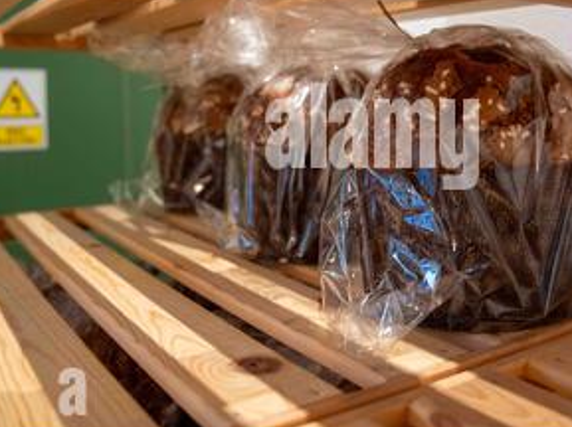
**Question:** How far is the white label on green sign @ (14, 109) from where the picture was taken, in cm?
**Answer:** approx. 164.7 centimetres

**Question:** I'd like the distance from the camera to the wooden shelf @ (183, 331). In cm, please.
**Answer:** approx. 78.6 centimetres

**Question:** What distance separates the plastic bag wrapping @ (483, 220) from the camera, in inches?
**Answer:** approx. 29.3 inches

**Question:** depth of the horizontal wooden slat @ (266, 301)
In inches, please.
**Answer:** approx. 33.3 inches

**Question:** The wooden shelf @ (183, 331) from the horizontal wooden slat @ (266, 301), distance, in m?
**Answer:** approx. 0.088 metres

